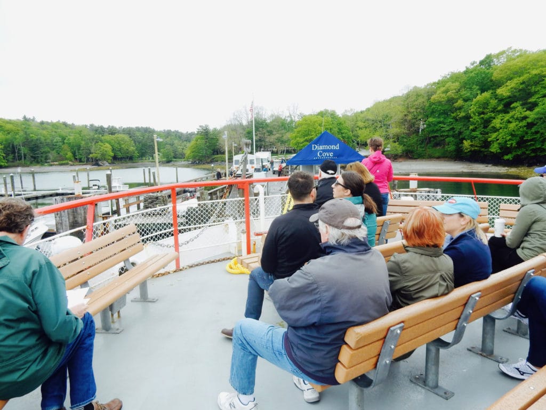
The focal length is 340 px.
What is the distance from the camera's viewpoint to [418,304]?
1662 mm

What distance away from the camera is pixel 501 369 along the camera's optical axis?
2.29 m

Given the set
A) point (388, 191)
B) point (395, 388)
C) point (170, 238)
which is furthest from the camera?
point (170, 238)

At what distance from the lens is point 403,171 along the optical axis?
51844mm

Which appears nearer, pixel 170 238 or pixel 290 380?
pixel 290 380

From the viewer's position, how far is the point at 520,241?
2709mm

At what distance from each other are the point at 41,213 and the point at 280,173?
34.8m

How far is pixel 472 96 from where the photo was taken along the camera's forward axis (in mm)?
48344

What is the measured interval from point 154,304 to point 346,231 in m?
2.66

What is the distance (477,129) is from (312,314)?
54726mm

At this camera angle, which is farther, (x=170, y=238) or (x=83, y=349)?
(x=170, y=238)

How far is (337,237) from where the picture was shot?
1564mm

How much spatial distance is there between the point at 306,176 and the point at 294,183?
0.34ft

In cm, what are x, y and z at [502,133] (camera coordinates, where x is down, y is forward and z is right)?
(-891, 4291, 2867)

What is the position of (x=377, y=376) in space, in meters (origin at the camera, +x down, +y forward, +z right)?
(0.80, 1.59, 0.48)

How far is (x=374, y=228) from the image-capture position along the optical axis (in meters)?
3.44

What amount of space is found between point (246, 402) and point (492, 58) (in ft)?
207

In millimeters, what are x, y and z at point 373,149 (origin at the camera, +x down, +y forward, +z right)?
(-785, 4828, 1416)

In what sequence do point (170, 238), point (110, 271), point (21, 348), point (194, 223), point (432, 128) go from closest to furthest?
point (21, 348), point (110, 271), point (170, 238), point (194, 223), point (432, 128)

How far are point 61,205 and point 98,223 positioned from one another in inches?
32.8

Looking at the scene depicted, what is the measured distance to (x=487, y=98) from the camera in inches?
1777

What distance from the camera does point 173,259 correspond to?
3.52 meters

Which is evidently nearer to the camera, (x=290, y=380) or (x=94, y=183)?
(x=290, y=380)
